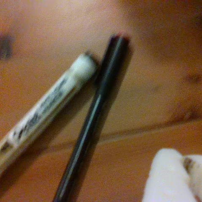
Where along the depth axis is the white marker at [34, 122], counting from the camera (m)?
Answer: 0.072 m
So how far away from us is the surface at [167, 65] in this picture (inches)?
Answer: 3.2 in
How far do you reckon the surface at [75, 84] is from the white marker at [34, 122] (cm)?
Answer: 4.0 cm
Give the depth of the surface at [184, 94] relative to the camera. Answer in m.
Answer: 0.081 m
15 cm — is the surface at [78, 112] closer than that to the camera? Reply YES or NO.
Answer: YES
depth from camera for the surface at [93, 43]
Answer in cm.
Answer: 8.2 cm
